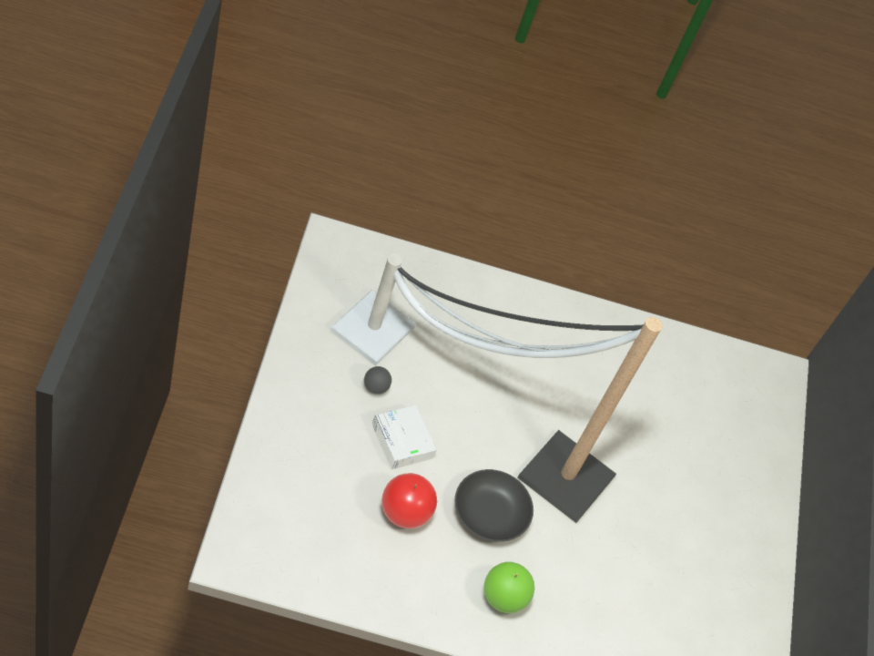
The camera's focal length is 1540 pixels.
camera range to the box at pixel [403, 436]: 2.30 m
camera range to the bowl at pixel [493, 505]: 2.29 m
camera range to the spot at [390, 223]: 3.44 m
